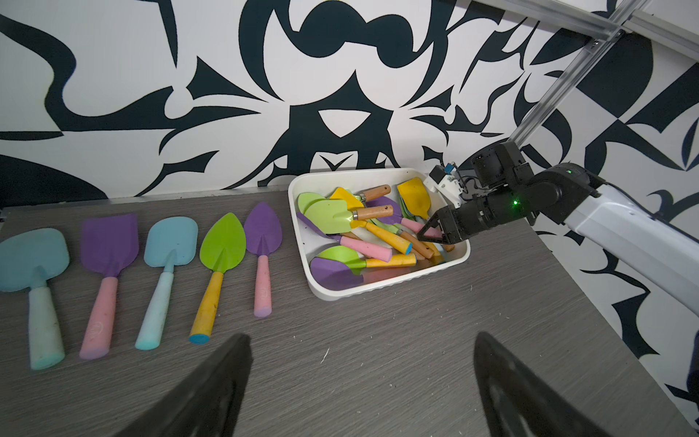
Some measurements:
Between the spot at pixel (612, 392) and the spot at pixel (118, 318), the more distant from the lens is the spot at pixel (612, 392).
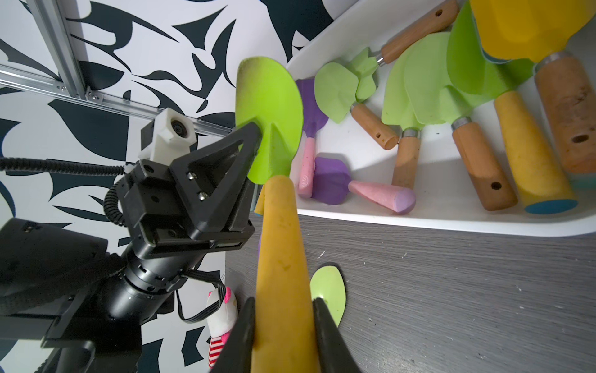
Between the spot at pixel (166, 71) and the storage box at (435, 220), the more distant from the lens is the spot at pixel (166, 71).
